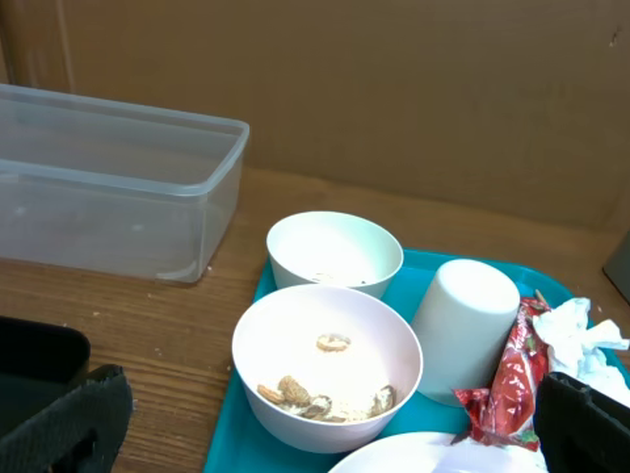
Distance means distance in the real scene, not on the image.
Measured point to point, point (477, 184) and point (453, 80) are 14.8 centimetres apart.
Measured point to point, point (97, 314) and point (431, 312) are 25.3 centimetres apart.
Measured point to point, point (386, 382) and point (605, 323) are 16.1 centimetres apart.
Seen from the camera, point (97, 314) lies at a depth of 33.7 centimetres.
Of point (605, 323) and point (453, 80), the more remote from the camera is point (453, 80).
